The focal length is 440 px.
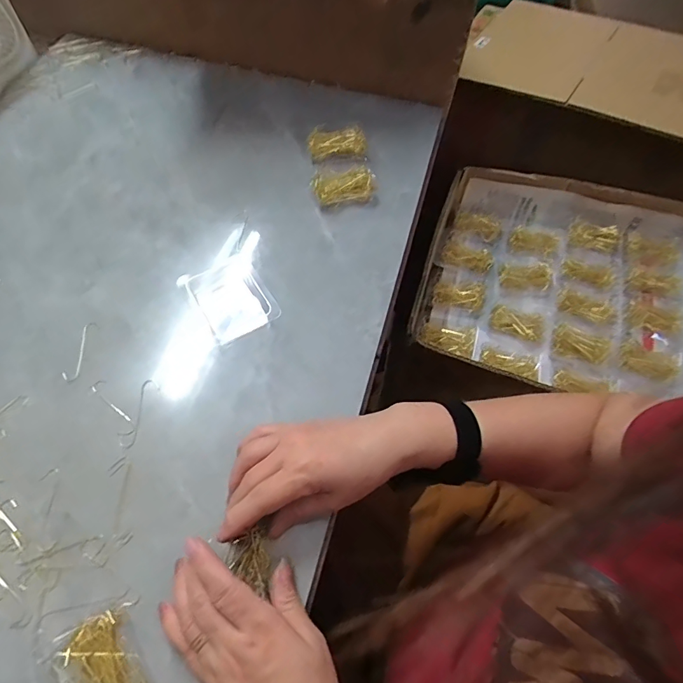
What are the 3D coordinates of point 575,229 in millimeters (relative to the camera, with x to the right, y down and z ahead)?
(366, -175, 695)

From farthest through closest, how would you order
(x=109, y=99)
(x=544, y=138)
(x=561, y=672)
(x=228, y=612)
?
(x=544, y=138), (x=109, y=99), (x=228, y=612), (x=561, y=672)

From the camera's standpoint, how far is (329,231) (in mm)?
514

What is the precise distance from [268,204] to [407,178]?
178 millimetres

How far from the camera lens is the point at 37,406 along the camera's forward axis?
15.46 inches

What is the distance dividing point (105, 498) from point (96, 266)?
247 millimetres

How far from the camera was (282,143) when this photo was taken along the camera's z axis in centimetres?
58.7

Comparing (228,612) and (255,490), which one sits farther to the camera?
(255,490)

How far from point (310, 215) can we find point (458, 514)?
379 millimetres

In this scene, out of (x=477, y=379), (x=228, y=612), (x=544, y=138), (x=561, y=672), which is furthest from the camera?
(x=544, y=138)

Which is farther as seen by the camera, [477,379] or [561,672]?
[477,379]

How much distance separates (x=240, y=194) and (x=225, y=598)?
42.6 cm

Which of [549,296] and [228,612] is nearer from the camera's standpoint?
[228,612]

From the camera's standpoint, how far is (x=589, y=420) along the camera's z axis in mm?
361

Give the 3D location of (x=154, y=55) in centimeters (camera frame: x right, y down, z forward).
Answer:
(-28.8, -44.2, 68.5)

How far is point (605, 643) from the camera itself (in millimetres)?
224

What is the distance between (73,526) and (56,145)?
48.1 centimetres

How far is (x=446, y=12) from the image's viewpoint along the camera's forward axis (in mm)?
516

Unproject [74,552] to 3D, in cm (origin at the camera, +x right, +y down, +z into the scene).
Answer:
(-20.5, 16.2, 33.9)

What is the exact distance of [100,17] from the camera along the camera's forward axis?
685 millimetres

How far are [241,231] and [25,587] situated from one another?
0.373 m

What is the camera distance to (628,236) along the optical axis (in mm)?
680

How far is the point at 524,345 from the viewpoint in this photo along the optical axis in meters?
0.606
